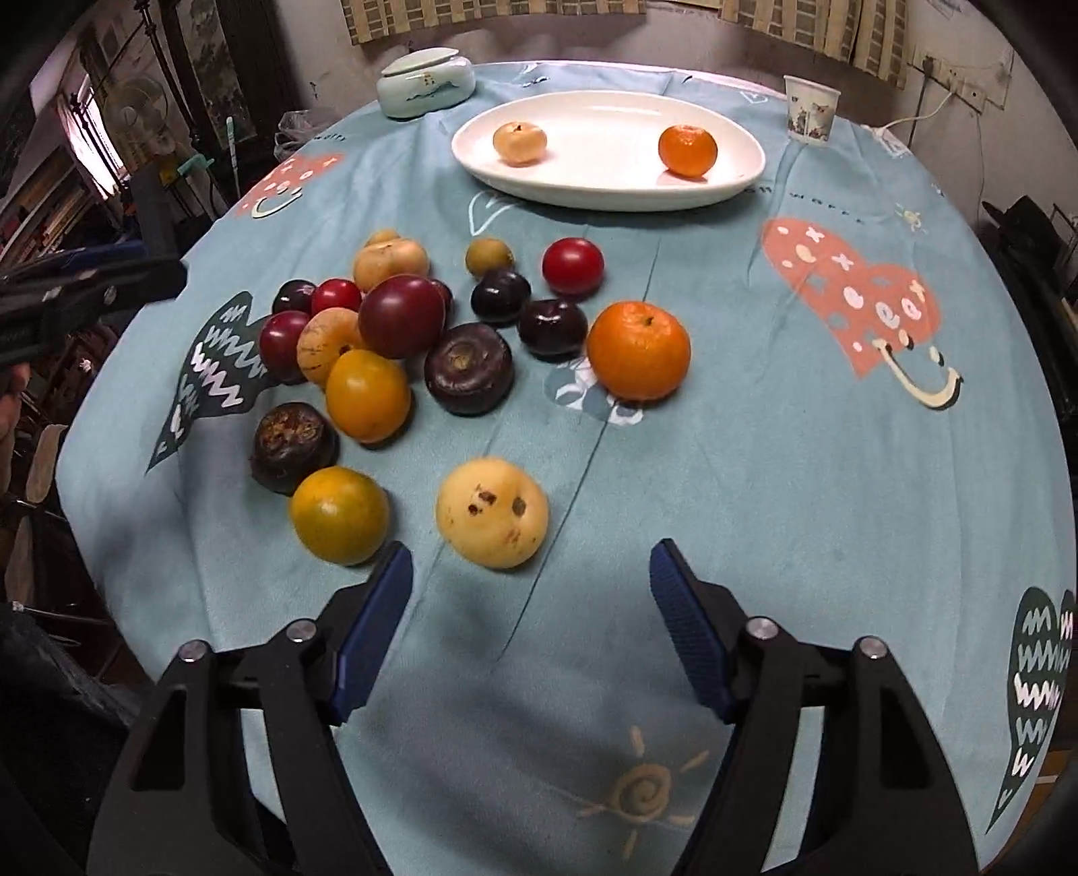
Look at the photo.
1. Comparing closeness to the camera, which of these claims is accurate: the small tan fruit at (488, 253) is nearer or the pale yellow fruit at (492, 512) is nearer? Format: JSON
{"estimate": "the pale yellow fruit is nearer"}
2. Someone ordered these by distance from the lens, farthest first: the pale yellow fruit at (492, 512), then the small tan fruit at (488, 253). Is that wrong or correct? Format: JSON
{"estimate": "wrong"}
